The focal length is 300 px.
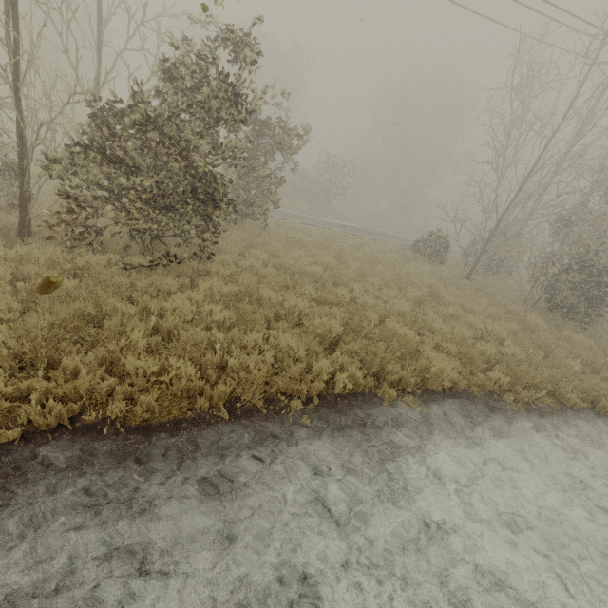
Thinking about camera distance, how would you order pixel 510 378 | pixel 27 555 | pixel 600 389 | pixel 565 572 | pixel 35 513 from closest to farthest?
1. pixel 27 555
2. pixel 35 513
3. pixel 565 572
4. pixel 510 378
5. pixel 600 389

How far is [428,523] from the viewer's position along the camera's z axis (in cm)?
379

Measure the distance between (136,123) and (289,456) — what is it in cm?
637

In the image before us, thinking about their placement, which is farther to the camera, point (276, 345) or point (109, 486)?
point (276, 345)

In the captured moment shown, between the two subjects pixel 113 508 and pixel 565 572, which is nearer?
pixel 113 508

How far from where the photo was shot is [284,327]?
652cm

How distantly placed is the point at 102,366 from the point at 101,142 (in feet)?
15.9

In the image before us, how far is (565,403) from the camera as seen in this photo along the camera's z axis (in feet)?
23.6

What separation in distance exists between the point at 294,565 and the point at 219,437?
1.62 metres

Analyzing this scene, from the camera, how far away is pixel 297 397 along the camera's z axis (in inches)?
196

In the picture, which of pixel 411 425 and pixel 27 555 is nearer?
pixel 27 555

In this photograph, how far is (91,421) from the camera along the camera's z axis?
144 inches

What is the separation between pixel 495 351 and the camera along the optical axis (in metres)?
7.67

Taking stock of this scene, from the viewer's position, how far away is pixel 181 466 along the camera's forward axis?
3.51 m

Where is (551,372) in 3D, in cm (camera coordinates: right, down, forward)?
(560, 156, 688)

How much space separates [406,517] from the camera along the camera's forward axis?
3.79 meters

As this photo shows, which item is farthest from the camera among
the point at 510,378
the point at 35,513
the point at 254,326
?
the point at 510,378

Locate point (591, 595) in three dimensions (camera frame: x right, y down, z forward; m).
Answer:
(3.39, 3.44, 3.59)

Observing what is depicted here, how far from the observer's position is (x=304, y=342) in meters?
5.51

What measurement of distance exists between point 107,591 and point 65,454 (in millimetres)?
1442

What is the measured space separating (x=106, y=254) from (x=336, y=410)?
5993 millimetres

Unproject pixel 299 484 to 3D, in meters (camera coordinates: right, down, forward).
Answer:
(-0.05, 2.22, 3.76)

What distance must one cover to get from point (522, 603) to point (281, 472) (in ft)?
9.66
